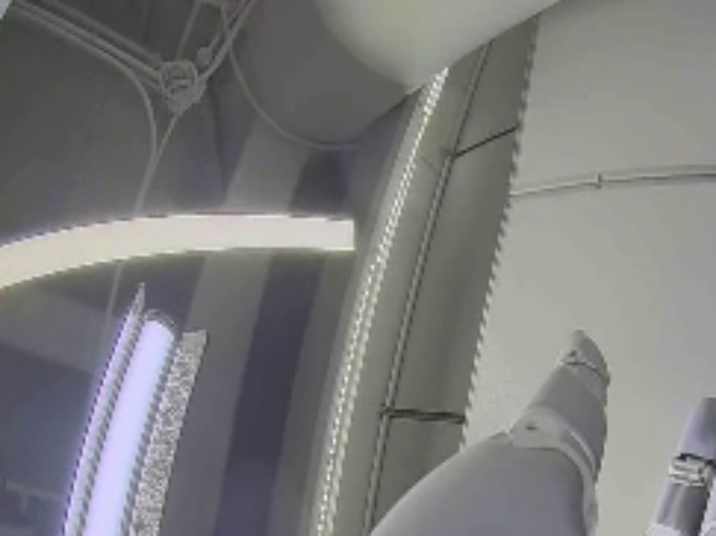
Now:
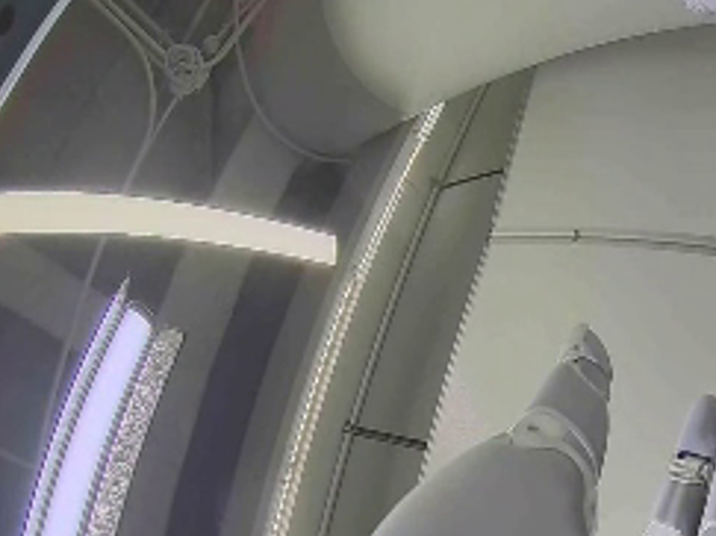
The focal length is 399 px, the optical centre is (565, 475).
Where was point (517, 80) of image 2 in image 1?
[520, 33]
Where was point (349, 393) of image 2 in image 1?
[382, 375]
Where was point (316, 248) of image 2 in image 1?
[335, 236]
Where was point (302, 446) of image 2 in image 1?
[339, 436]
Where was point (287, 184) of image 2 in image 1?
[298, 178]
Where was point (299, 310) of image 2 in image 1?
[325, 300]
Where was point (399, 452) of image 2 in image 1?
[437, 428]
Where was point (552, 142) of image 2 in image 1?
[565, 90]
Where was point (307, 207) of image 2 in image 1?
[321, 197]
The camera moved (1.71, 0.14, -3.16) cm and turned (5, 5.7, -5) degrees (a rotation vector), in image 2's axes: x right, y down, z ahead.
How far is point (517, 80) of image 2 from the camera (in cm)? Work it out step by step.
In image 1: (520, 33)
Lens distortion: too large to triangulate
Depth ≈ 202.5 cm
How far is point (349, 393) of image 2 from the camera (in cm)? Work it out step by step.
In image 1: (382, 375)
Lens distortion: too large to triangulate
Depth ≈ 196.9 cm
